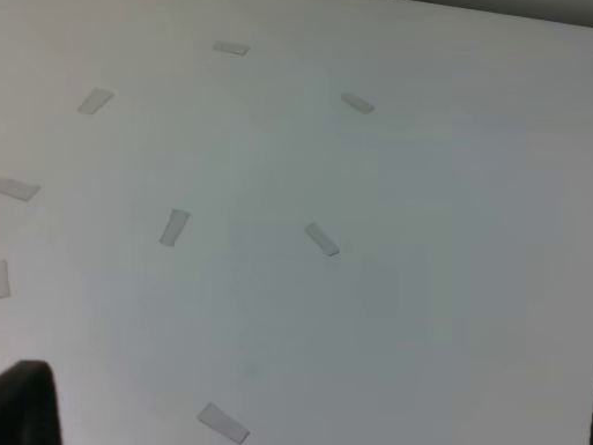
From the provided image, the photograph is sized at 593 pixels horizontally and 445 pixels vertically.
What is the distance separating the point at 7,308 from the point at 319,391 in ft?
0.631

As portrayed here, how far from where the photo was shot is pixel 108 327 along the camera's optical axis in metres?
0.408

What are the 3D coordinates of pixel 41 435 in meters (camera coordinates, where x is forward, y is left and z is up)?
(0.110, 0.040, -0.033)

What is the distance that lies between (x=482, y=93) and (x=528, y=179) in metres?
0.099

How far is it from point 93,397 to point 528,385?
0.237 metres

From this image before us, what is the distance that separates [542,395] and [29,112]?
0.413 meters

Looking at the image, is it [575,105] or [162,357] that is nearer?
[162,357]

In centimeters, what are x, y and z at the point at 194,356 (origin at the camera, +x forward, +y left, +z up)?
(39.6, 5.8, -7.6)

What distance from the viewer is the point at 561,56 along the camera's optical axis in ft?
1.917

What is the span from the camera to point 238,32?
0.610 m

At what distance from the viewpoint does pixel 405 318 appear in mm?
412

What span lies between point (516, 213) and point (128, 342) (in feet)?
0.864

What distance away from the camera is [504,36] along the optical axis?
1.982ft

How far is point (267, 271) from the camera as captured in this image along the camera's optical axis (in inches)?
17.17

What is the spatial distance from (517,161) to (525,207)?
0.045 m

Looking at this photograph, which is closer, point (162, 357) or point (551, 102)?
point (162, 357)

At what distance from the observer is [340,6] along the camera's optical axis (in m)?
0.637

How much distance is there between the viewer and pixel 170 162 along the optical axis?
19.74 inches

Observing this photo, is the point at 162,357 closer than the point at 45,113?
Yes

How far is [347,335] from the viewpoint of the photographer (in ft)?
1.325

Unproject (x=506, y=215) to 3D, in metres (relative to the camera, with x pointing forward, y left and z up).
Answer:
(0.466, -0.141, 0.005)
